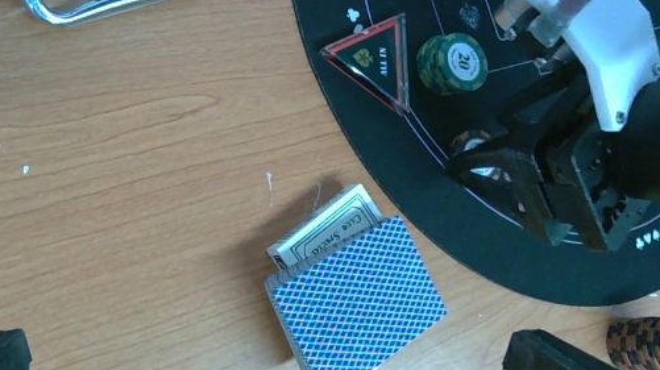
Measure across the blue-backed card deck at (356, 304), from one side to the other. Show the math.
Physical span ≈ 6.5 cm
Opposite edges: (329, 249), (385, 361)
Span in the image = √((385 − 329)² + (361 − 249)²) = 125 px
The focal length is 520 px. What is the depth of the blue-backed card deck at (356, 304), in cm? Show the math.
Depth = focal length × physical span / span in the image = 520 × 6.5 / 125 = 27.0 cm
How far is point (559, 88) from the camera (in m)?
0.30
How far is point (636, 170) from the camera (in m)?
0.23
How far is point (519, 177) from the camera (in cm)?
26.1
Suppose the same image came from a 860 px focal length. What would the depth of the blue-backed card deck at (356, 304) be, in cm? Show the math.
Depth = focal length × physical span / span in the image = 860 × 6.5 / 125 = 44.7 cm
